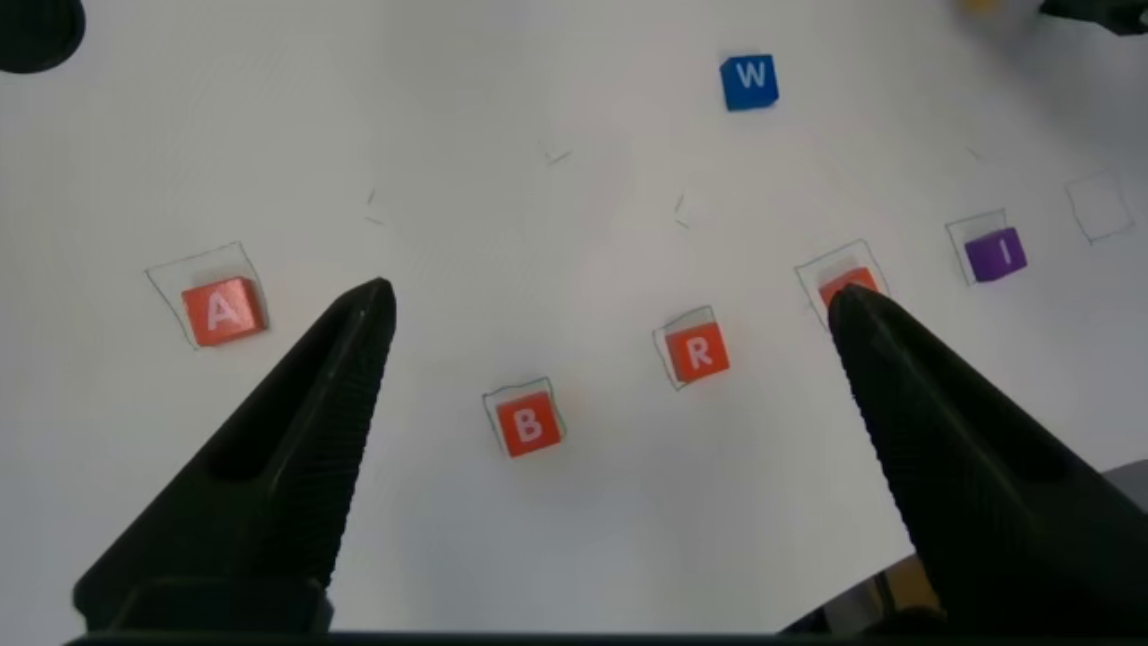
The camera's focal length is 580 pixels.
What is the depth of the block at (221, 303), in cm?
29.5
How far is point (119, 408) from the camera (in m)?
0.30
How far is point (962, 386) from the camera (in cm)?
9.2
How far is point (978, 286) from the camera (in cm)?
40.4
